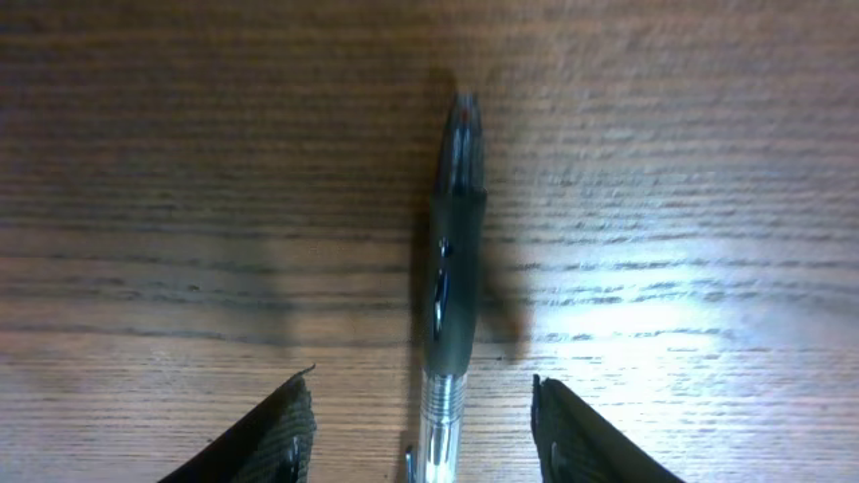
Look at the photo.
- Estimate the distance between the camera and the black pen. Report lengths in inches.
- Around 3.6 inches.
